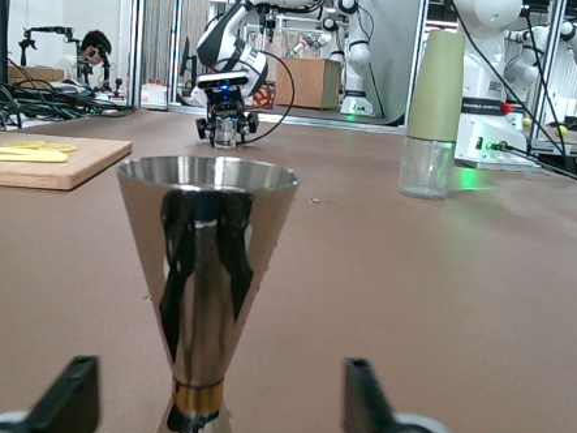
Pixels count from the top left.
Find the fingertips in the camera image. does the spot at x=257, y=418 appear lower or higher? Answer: Lower.
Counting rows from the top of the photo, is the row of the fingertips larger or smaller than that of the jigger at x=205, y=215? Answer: Larger.
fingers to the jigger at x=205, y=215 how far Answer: 3.0 inches.
